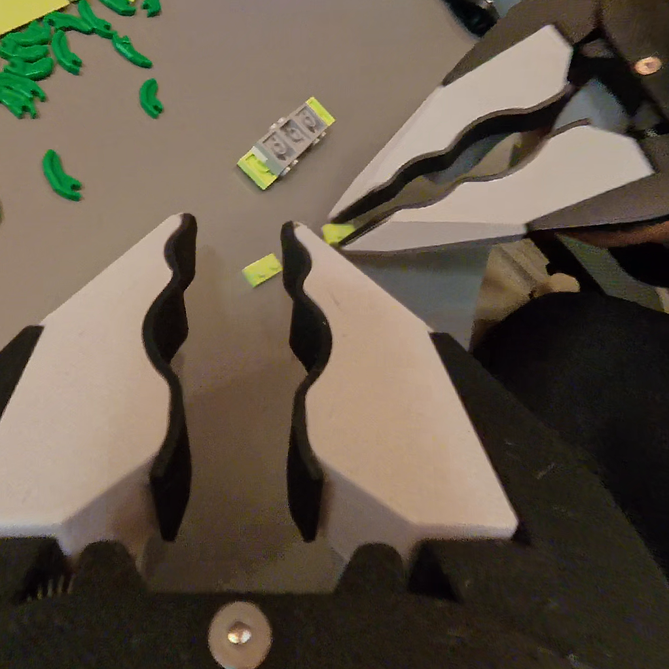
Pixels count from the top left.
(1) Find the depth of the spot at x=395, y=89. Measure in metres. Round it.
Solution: 0.33 m
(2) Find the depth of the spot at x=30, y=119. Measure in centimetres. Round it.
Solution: 16 cm
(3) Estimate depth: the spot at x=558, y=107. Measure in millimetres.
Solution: 213 mm
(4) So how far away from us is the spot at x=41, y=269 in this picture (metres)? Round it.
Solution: 0.14 m
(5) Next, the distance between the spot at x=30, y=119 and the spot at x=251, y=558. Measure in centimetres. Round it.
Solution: 16 cm
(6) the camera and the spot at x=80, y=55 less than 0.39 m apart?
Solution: yes
